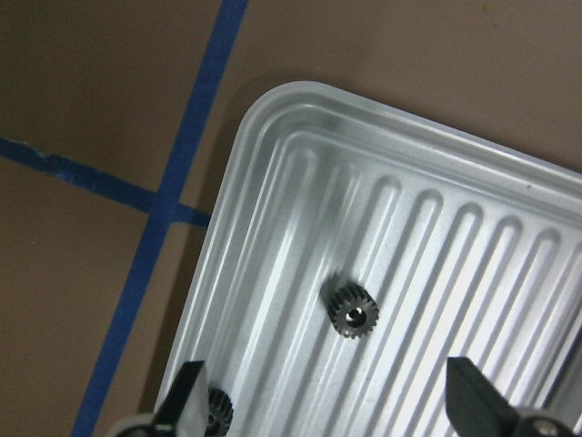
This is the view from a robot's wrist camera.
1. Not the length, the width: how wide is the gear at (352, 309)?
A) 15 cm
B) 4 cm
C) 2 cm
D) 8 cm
C
